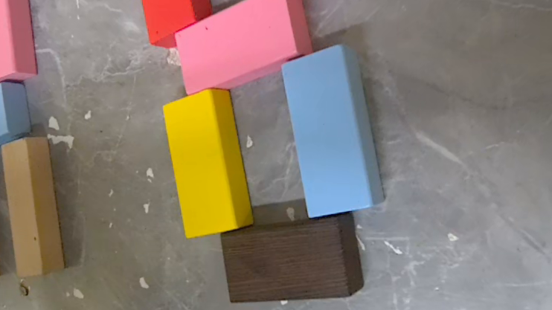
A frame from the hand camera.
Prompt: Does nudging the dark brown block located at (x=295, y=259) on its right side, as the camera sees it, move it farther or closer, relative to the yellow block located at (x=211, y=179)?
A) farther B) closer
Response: B) closer

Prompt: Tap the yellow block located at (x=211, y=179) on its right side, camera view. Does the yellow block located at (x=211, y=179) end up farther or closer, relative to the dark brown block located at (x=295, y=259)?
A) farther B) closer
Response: A) farther

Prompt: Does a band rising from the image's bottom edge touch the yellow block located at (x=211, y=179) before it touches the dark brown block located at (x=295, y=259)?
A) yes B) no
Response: B) no

